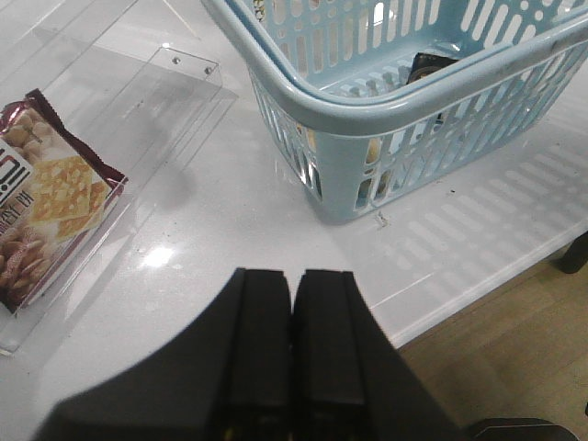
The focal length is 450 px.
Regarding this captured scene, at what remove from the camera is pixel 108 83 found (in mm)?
549

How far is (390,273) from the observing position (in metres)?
0.395

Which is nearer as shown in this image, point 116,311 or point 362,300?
point 362,300

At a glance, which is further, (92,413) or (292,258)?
(292,258)

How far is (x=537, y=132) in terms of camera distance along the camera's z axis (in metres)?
0.471

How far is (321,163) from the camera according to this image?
0.340 m

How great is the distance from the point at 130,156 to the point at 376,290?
29.2 centimetres

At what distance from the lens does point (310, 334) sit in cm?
8.6

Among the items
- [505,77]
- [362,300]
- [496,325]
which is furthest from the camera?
[496,325]

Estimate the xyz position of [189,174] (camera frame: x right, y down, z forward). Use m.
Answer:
(-0.109, -0.027, 0.467)

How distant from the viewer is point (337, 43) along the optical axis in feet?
1.596

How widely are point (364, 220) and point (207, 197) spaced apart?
6.17 inches

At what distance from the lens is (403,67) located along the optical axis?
1.727ft

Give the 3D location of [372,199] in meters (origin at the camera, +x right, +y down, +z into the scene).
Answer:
(0.070, 0.000, 0.407)

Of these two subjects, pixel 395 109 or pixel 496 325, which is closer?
pixel 395 109

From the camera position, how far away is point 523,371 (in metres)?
1.048

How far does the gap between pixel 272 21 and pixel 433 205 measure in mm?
232

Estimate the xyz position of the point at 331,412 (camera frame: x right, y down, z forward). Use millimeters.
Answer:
(6, 33, 70)

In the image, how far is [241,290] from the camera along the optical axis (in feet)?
0.331

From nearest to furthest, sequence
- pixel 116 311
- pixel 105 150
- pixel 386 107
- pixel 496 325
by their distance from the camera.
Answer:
pixel 386 107 → pixel 116 311 → pixel 105 150 → pixel 496 325

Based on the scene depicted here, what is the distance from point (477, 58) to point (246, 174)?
0.835ft

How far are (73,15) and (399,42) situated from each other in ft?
1.126

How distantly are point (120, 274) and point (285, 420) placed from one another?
0.375 m
